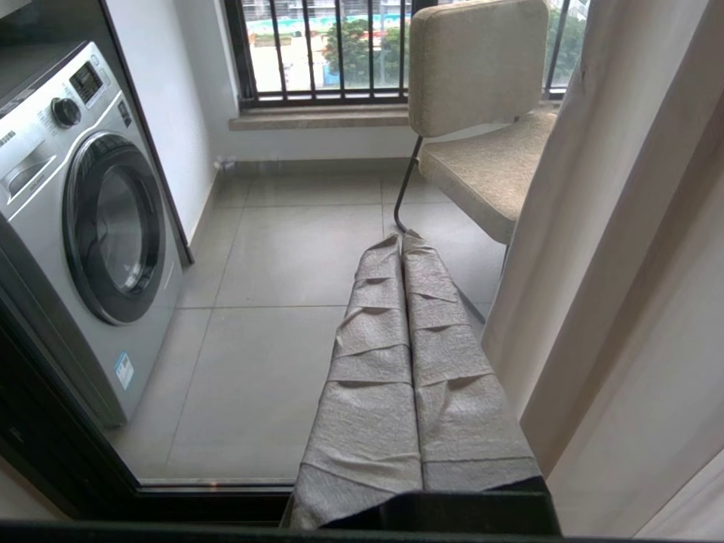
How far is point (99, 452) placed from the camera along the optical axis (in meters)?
0.904

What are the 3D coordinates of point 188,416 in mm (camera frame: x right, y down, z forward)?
(-429, 362, 1198)

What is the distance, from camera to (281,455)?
1.104 metres

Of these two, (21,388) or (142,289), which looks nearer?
(21,388)

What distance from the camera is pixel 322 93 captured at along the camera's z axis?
175.2 centimetres

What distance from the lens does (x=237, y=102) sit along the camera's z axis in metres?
1.729

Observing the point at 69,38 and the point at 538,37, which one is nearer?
the point at 69,38

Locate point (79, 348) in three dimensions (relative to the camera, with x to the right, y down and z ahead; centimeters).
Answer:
(-55.6, 15.3, 95.0)

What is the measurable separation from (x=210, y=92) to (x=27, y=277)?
1016 mm

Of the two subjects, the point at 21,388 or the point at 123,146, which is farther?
the point at 123,146

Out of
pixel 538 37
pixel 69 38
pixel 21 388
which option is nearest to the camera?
pixel 21 388

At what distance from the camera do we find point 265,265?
5.033 feet

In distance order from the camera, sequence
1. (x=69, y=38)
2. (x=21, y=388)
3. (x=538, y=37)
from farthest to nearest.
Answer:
(x=538, y=37)
(x=69, y=38)
(x=21, y=388)

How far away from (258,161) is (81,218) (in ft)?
3.095

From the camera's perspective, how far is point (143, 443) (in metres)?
1.159

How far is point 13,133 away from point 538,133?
1.299m

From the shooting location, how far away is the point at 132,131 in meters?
1.152

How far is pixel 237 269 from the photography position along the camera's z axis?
60.15 inches

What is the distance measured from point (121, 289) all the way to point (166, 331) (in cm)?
26.9

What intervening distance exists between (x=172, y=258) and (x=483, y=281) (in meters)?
0.916

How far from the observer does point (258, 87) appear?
5.664 ft

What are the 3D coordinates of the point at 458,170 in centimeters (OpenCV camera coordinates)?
(26.7, -27.3, 132.1)

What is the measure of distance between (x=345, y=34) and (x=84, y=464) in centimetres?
145.5
